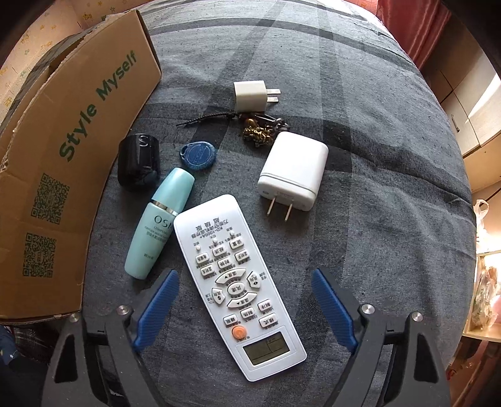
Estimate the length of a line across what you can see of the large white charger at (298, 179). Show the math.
Actual size ≈ 4.1 cm
Edges: (262, 167), (319, 186)
Size in the image = √((319 − 262)² + (186 − 167)²) = 60 px
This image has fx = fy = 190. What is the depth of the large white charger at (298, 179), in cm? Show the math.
Depth = focal length × actual size / size in the image = 190 × 4.1 / 60 = 13.0 cm
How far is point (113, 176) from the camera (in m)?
0.15
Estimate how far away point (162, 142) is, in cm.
15.8
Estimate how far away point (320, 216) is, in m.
0.14
